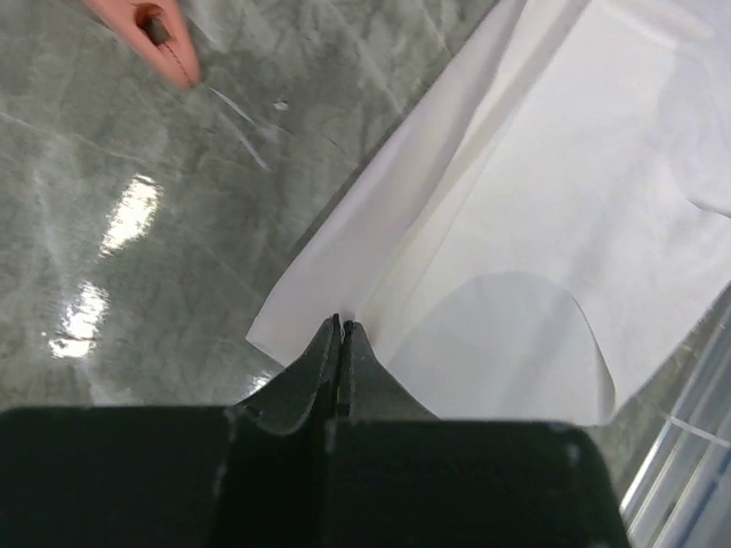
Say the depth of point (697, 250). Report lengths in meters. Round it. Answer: 0.23 meters.
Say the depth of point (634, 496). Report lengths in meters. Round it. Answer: 0.26 meters.
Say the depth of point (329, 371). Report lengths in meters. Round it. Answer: 0.10 meters.
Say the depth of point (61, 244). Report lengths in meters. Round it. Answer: 0.14 meters.
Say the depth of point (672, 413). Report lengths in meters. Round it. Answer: 0.26 meters.
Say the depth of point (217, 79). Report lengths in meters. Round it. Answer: 0.15 meters.
